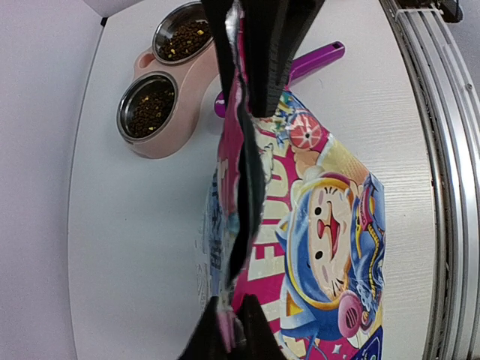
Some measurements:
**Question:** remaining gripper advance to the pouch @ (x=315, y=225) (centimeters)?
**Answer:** approximately 5.3cm

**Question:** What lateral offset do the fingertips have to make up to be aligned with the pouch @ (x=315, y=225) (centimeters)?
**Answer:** right by 4.7cm

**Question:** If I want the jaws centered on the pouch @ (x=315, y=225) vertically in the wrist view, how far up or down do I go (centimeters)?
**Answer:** up by 0.2cm

